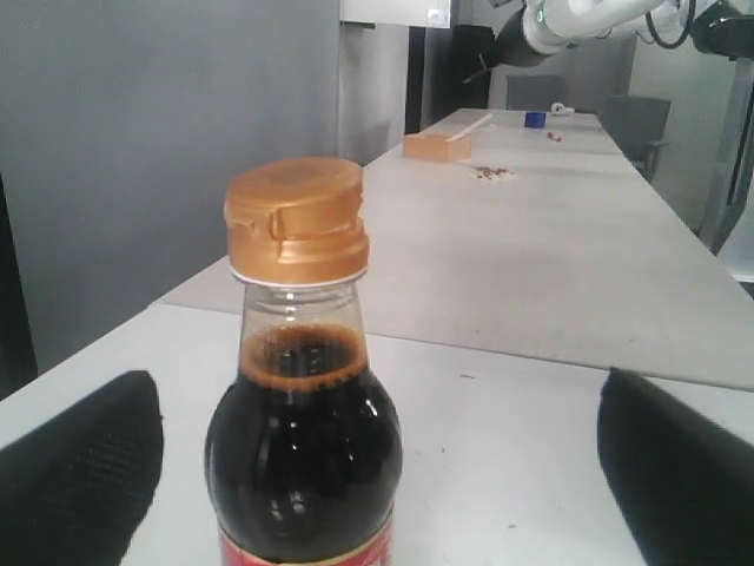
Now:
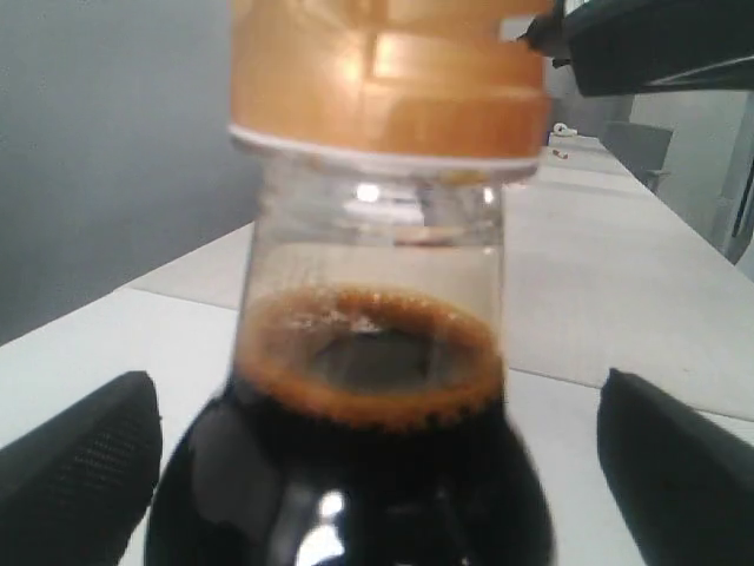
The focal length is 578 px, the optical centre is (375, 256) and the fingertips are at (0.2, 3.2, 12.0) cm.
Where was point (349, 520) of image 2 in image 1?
[296, 432]
